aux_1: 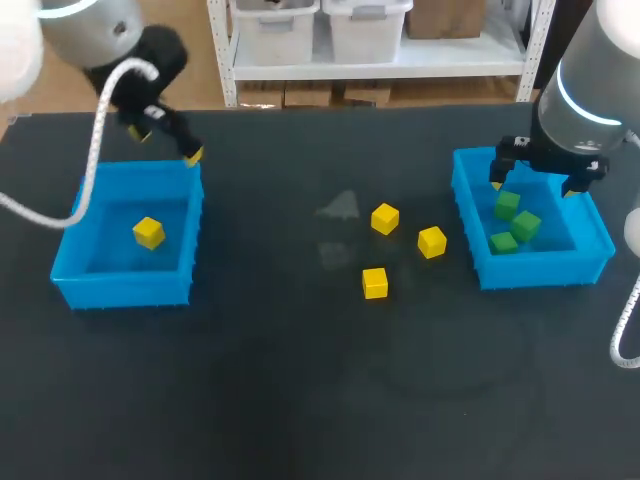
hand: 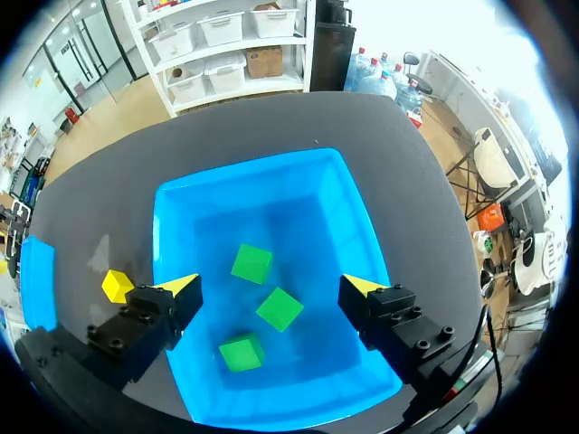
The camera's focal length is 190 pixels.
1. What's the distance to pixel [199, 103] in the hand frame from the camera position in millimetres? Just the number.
1199
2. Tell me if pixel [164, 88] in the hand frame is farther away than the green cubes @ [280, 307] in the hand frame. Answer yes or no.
Yes.
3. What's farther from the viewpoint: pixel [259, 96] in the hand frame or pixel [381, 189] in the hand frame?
pixel [259, 96] in the hand frame
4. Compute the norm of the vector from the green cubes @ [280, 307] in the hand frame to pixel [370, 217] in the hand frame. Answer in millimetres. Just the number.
146
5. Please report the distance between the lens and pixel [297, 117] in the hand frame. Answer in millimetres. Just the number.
277
